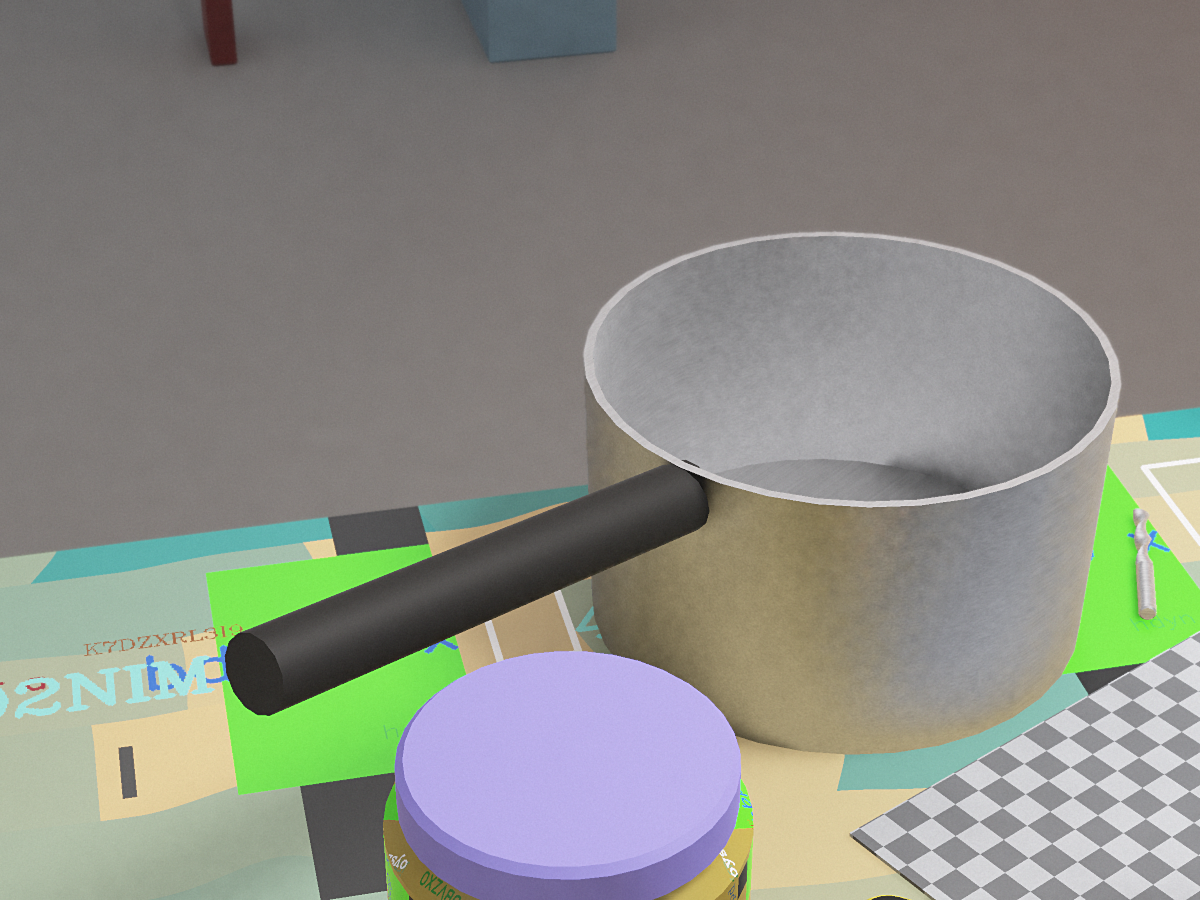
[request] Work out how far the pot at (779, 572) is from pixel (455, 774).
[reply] About 17.6 centimeters
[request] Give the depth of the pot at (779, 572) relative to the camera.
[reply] About 70.7 centimeters
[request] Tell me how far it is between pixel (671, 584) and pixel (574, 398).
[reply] About 168.9 centimeters
